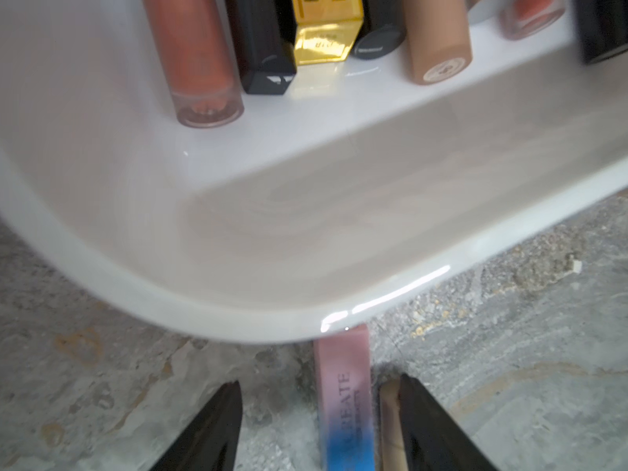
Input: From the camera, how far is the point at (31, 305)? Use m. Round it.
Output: Approx. 0.10m
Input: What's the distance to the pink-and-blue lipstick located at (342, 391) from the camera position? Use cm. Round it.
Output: Approx. 10cm
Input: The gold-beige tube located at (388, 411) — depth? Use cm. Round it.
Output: Approx. 11cm
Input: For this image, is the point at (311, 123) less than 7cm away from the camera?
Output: No
